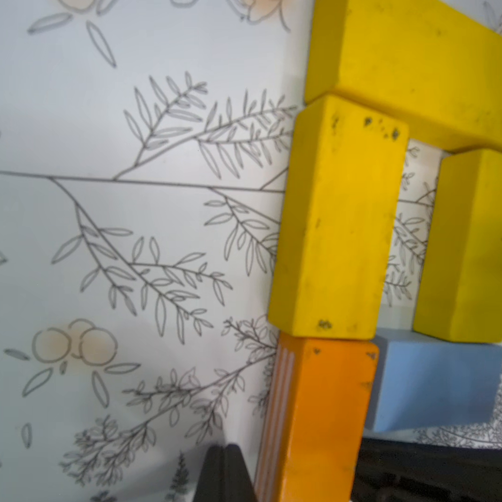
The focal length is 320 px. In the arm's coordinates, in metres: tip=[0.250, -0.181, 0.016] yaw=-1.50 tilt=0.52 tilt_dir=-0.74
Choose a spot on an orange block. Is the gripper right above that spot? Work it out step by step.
Orange block: at (315, 440)
Where the gripper would land: (216, 456)
Error right in the image ≈ 0.024 m
Error up in the image ≈ 0.008 m
Image right, in the arm's axes = (cos(yaw), sin(yaw)) = (cos(-1.50), sin(-1.50)) = (0.071, -0.997)
Image up, in the arm's axes = (-sin(yaw), cos(yaw)) = (0.997, 0.071)
Move = error right · image right + error up · image up = 0.024 · (0.071, -0.997) + 0.008 · (0.997, 0.071) = (0.010, -0.023) m
Goal = tip + move = (0.250, -0.181) + (0.010, -0.023) = (0.260, -0.204) m
Distance to move = √(0.010² + (-0.023)²) = 0.025 m
Lined up (within 0.02 m)? 0.025 ≥ 0.02, so no
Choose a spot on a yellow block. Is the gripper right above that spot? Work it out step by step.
Yellow block: at (335, 219)
Where the gripper would land: (216, 456)
Error right in the image ≈ 0.027 m
Error up in the image ≈ 0.066 m
Image right, in the arm's axes = (cos(yaw), sin(yaw)) = (cos(-1.50), sin(-1.50)) = (0.071, -0.997)
Image up, in the arm's axes = (-sin(yaw), cos(yaw)) = (0.997, 0.071)
Move = error right · image right + error up · image up = 0.027 · (0.071, -0.997) + 0.066 · (0.997, 0.071) = (0.068, -0.022) m
Goal = tip + move = (0.250, -0.181) + (0.068, -0.022) = (0.318, -0.203) m
Distance to move = √(0.068² + (-0.022)²) = 0.071 m
Lined up (within 0.02 m)? 0.071 ≥ 0.02, so no
